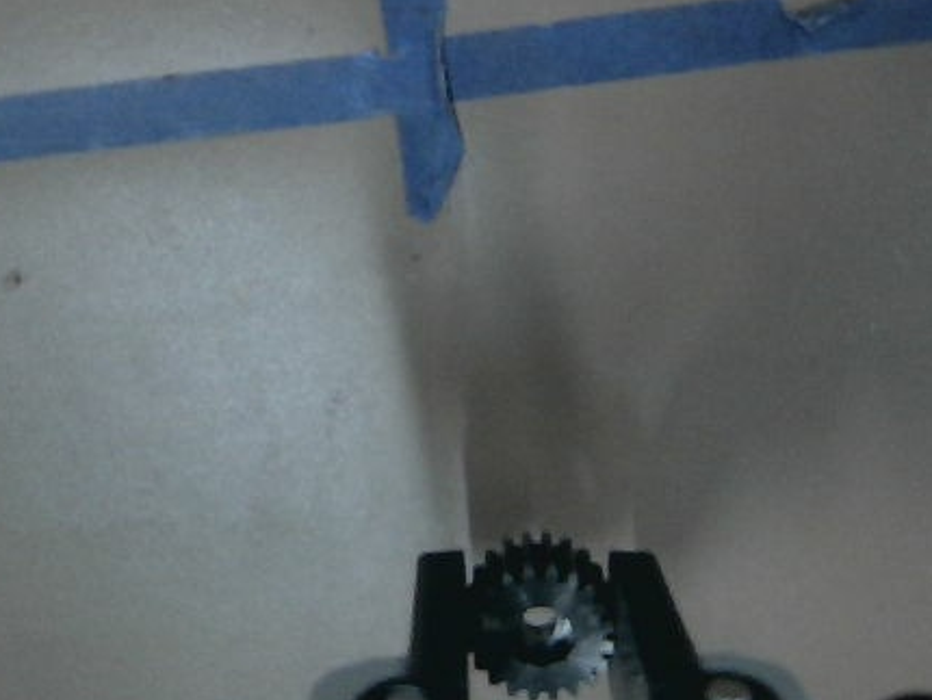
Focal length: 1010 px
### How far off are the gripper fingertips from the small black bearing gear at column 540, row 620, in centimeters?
approx. 1.8 cm

